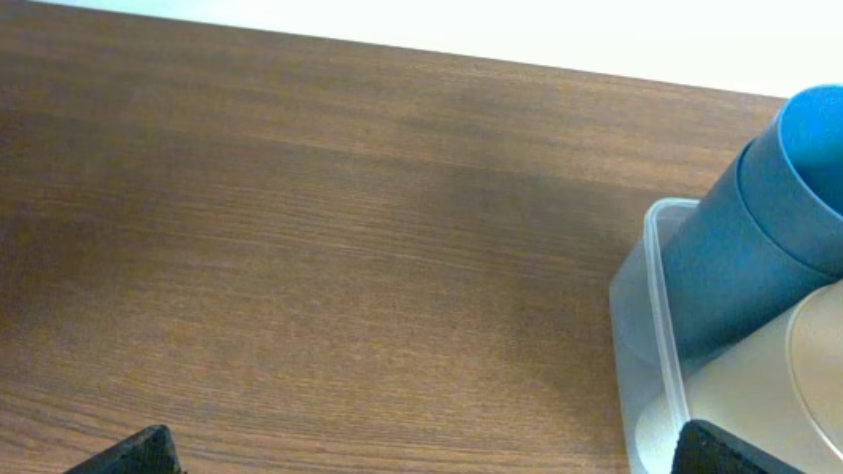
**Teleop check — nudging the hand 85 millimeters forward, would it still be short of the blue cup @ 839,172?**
Yes

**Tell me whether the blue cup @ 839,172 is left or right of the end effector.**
Right

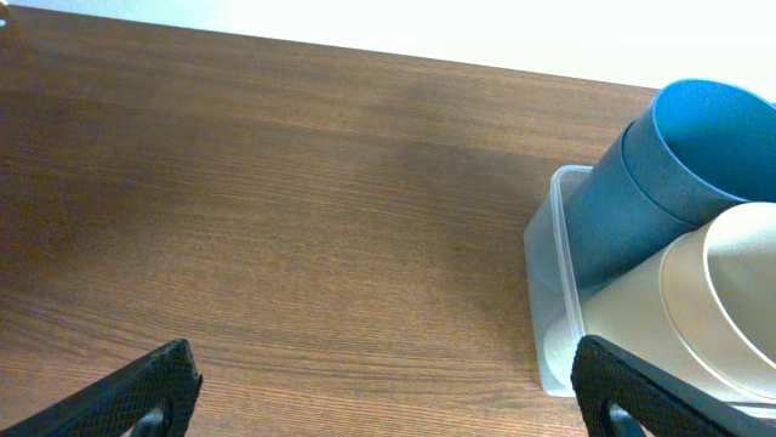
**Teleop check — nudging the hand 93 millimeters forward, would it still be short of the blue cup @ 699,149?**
Yes

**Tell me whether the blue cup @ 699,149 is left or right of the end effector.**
Right

